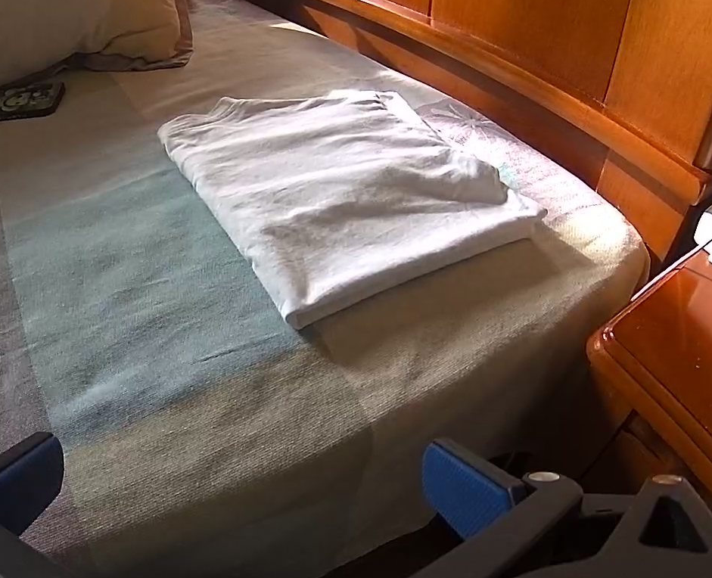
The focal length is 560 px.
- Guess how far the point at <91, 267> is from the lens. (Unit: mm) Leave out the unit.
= 387
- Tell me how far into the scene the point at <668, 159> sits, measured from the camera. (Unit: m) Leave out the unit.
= 0.434
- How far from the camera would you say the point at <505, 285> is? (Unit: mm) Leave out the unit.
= 407
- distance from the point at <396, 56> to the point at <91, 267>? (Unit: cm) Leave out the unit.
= 52.4
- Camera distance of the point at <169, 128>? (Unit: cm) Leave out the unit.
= 50.4
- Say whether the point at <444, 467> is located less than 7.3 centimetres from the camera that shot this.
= nope
